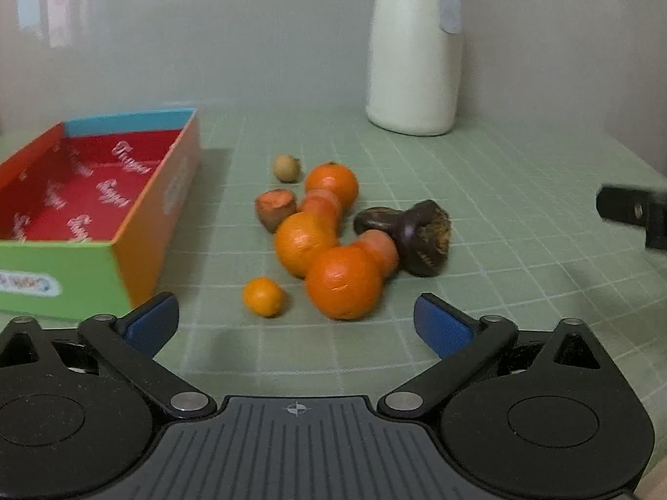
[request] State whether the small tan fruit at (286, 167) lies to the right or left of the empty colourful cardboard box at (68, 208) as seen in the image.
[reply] right
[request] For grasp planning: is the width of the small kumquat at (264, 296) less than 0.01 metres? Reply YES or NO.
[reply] NO
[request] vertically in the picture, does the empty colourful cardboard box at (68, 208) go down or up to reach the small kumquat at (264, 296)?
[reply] down
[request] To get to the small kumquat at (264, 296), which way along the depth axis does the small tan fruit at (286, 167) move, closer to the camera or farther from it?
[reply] closer
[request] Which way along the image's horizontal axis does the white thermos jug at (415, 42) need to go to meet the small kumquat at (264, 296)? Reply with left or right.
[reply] left
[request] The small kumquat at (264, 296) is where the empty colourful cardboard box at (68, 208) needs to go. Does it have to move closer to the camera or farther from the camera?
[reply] closer
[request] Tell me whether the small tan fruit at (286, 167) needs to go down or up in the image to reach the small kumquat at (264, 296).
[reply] down
